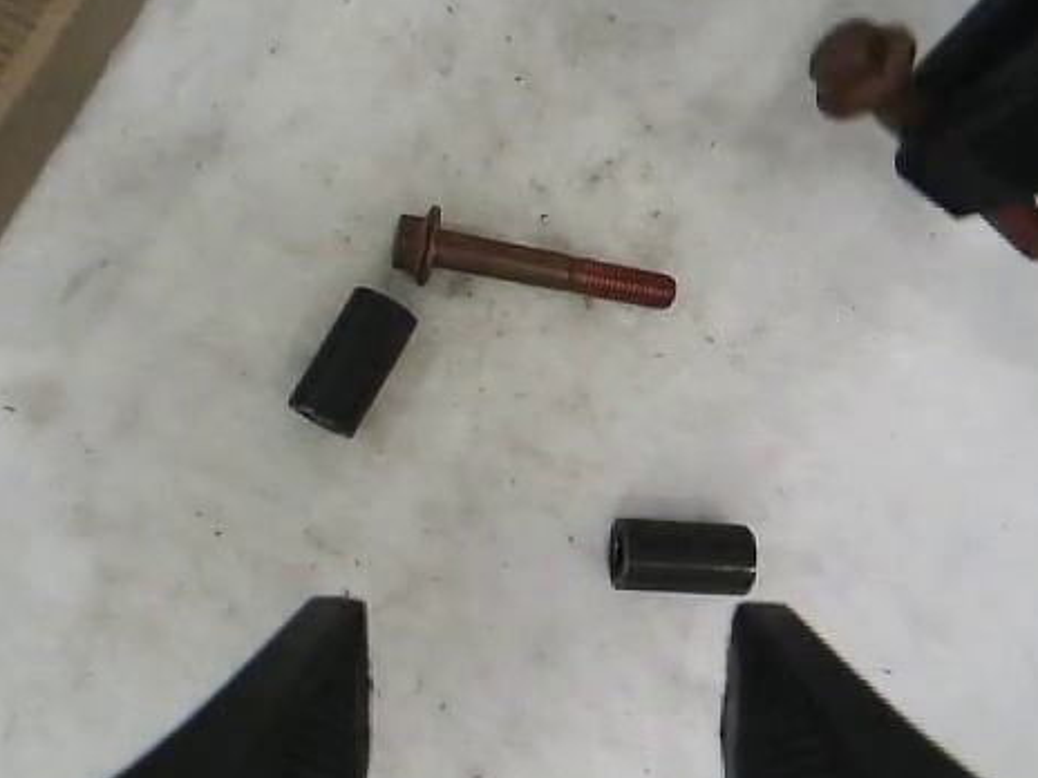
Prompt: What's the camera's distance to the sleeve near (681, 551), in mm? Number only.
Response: 266

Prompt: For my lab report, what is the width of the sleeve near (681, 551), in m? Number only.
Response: 0.017

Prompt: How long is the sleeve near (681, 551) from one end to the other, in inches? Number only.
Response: 1.4

